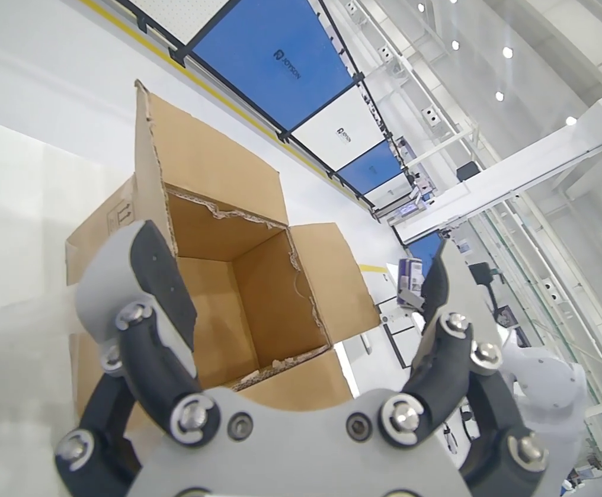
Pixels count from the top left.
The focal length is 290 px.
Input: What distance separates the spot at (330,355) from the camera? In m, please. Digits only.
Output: 0.46
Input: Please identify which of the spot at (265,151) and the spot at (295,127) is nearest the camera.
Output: spot at (265,151)
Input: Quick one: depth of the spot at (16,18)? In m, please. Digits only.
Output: 1.05
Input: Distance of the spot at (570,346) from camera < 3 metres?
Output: no
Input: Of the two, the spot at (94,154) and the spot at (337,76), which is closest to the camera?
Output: spot at (94,154)
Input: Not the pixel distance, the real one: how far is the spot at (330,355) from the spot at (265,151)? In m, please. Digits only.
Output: 2.55
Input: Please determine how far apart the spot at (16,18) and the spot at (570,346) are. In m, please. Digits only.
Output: 8.66
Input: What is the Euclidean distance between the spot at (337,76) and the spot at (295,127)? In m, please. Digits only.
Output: 0.71
